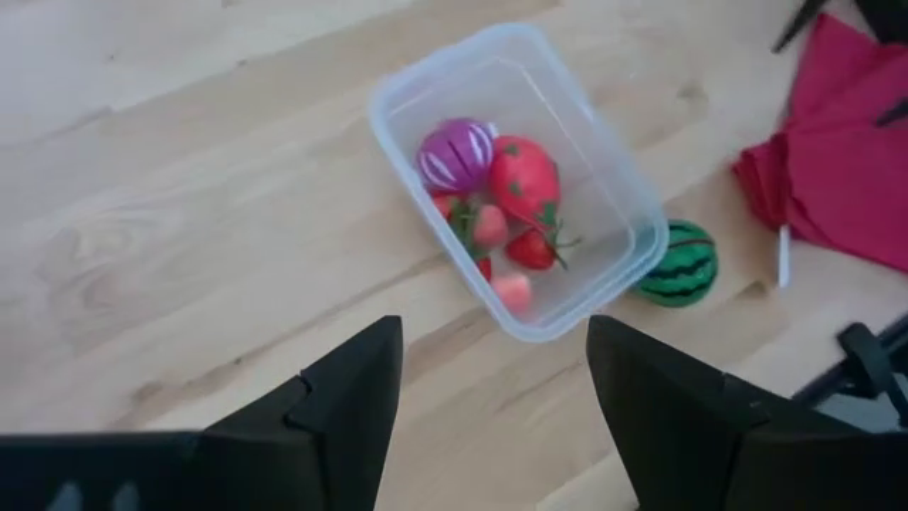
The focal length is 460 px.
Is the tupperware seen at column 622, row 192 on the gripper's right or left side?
right
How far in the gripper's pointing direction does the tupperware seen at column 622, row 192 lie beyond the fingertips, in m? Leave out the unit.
0.188
